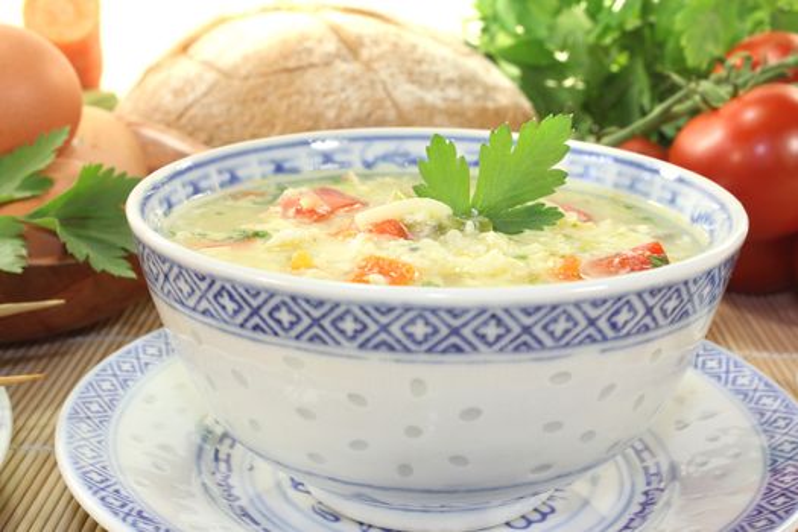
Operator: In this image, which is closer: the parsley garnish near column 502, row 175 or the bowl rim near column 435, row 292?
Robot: The bowl rim, by the look of it.
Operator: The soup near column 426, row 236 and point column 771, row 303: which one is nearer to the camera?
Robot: I'd say the soup near column 426, row 236.
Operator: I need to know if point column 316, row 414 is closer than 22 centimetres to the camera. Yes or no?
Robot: No
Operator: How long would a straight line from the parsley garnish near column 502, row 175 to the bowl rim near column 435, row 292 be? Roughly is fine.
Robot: Around 9 centimetres.
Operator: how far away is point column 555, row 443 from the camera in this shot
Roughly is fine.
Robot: Approximately 37 centimetres.
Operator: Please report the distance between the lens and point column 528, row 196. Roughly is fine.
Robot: Looks like 42 centimetres.
